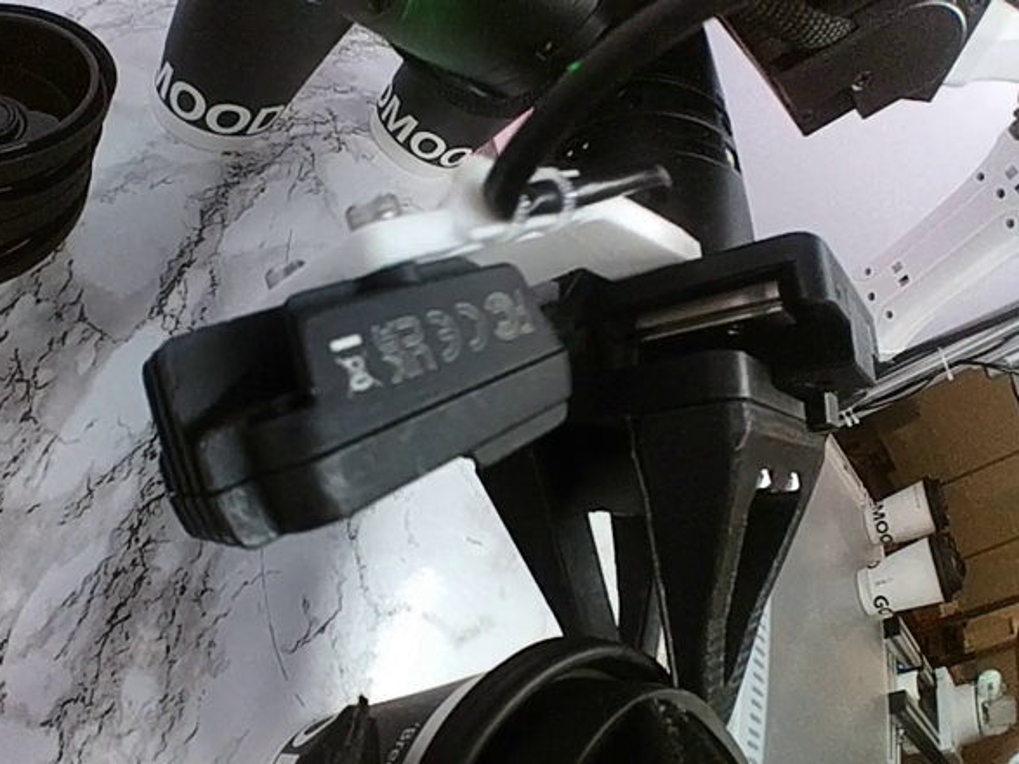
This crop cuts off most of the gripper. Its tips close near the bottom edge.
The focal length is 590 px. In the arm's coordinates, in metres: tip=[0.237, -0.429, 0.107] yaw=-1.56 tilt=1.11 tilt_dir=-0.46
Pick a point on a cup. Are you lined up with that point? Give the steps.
Cup: pixel (238, 59)
Where the gripper would land if lowered vertically: (507, 733)
Gap right in the picture ≈ -0.086 m
Gap up in the picture ≈ 0.218 m
Picture right, in the arm's axes = (cos(yaw), sin(yaw)) = (cos(-1.56), sin(-1.56)) = (0.011, -1.000)
Picture up, in the arm's axes = (-sin(yaw), cos(yaw)) = (1.000, 0.011)
Move = gap right × picture right + gap up × picture up = -0.086 × (0.011, -1.000) + 0.218 × (1.000, 0.011) = (0.217, 0.088) m
New position = tip + move = (0.237, -0.429) + (0.217, 0.088) = (0.454, -0.341) m
Distance to move = √(0.217² + 0.088²) = 0.234 m
Lined up (within 0.02 m)? 0.234 ≥ 0.02, so no
